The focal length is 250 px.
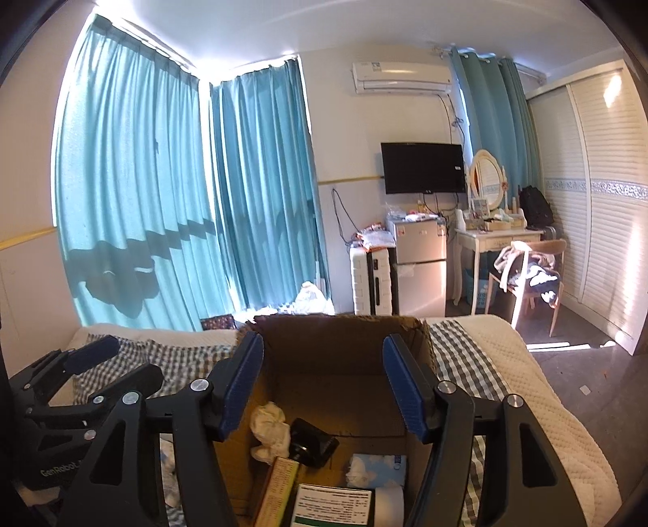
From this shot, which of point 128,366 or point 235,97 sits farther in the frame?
point 235,97

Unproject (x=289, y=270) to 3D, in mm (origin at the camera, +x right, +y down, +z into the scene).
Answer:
(-318, -15, 2309)

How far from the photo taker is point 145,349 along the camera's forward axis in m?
0.50

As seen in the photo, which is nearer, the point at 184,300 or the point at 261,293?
the point at 184,300

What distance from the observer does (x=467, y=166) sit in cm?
181.3

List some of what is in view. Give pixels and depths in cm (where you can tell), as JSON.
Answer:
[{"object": "white medicine box", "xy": [332, 507]}, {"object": "blue tissue pack", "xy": [377, 466], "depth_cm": 24.7}, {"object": "brown cardboard box", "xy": [344, 324], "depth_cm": 30.1}, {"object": "crumpled cream lace cloth", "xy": [269, 430]}, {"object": "cream quilt", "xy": [547, 405]}]

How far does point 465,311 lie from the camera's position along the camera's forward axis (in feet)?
6.21

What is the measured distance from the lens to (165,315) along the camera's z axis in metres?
1.25

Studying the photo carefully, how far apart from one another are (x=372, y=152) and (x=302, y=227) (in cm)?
89.5

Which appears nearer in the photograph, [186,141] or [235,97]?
[186,141]

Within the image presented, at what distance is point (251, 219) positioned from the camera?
2201 mm

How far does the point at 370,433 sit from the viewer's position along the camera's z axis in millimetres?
300

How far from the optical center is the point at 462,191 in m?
1.86

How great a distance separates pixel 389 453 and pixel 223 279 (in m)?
2.21

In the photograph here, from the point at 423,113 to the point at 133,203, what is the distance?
2272 millimetres

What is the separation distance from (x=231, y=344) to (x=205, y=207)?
1.77m

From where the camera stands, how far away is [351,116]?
1.82 m

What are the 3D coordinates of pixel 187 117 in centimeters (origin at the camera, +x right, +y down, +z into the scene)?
(-114.4, -129.7, 157.2)
